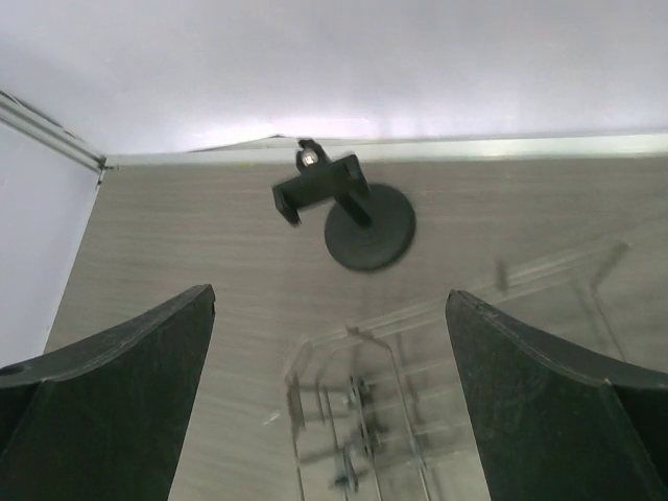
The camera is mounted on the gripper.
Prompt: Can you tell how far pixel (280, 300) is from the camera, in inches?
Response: 20.2 inches.

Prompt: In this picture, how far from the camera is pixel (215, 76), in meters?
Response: 0.499 meters.

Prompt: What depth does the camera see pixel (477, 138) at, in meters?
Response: 0.508 meters.

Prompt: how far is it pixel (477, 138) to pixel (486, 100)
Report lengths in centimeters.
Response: 5.8 centimeters.

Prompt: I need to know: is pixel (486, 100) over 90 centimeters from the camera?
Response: No.

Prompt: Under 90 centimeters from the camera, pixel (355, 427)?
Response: Yes.

